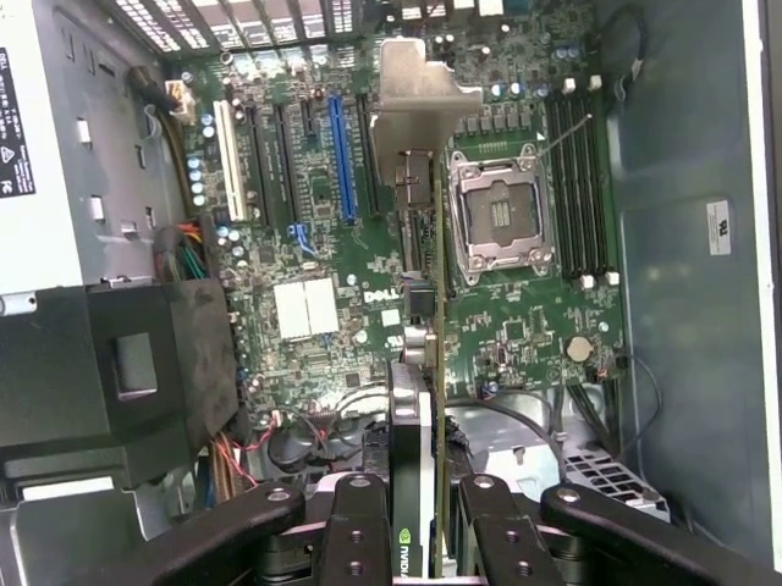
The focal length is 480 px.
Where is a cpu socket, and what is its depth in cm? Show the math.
Location: (501, 228)
Edge pixels: (493, 161), (506, 267)
Size in the image = sqrt((506 - 493)^2 + (267 - 161)^2) = 107 px
Actual size: about 8.2 cm
Distance = focal length * actual size / size in the image = 480 * 8.2 / 107 = 36.8 cm
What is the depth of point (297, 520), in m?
0.096
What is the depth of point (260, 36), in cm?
33.6
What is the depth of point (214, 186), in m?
0.358
